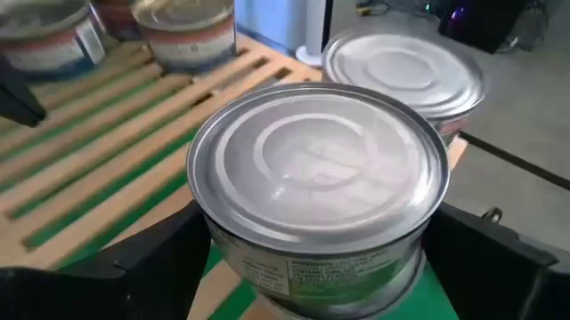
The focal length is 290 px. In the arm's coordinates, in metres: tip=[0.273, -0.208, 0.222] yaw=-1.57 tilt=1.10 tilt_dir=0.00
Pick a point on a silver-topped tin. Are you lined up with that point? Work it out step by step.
Silver-topped tin: pixel (317, 181)
Where the gripper would land if lowered vertically: (316, 210)
Gap right in the picture ≈ -0.002 m
Gap up in the picture ≈ -0.007 m (as if seen from straight overhead; perspective puts the point's pixel above the landing spot)
Picture right, in the arm's axes = (cos(yaw), sin(yaw)) = (cos(-1.57), sin(-1.57)) = (0.001, -1.000)
Picture up, in the arm's axes = (-sin(yaw), cos(yaw)) = (1.000, 0.001)
Move = gap right × picture right + gap up × picture up = -0.002 × (0.001, -1.000) + (-0.007) × (1.000, 0.001) = (-0.007, 0.002) m
Goal = tip + move = (0.273, -0.208) + (-0.007, 0.002) = (0.266, -0.206) m
Length of the move = √((-0.007)² + 0.002²) = 0.007 m
Lined up (within 0.02 m)? 0.007 < 0.02, so yes
